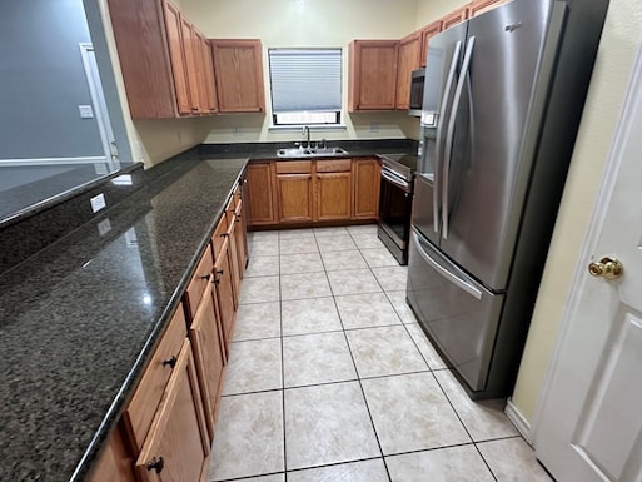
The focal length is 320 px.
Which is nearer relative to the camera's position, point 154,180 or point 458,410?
point 458,410

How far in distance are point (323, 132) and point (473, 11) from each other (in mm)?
2044

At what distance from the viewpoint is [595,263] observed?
1.04 meters

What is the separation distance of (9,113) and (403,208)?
4.02m

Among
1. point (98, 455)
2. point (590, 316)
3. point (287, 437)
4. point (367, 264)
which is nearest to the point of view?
point (98, 455)

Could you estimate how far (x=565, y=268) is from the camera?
1.23 metres

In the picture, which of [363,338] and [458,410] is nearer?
[458,410]

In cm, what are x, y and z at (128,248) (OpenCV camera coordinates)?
(-74, 2, 124)

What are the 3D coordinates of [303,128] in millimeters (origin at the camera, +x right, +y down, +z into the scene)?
(-218, -1399, 3922)

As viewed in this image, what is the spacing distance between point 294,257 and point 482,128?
2161 millimetres

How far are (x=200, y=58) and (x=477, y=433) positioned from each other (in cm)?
349

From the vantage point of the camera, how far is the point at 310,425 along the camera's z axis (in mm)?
1550

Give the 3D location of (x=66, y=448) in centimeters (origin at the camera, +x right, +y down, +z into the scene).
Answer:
(-38, 31, 50)

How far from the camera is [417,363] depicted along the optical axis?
1896mm

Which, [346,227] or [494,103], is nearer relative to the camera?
[494,103]

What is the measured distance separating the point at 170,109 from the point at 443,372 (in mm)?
2434

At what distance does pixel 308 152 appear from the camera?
12.4 feet

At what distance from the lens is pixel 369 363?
1898 mm

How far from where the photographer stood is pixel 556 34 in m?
1.03

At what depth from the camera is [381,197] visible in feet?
11.3

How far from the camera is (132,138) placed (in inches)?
86.6

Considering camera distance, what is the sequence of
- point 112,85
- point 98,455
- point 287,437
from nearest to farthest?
point 98,455, point 287,437, point 112,85

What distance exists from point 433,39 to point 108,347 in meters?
1.94
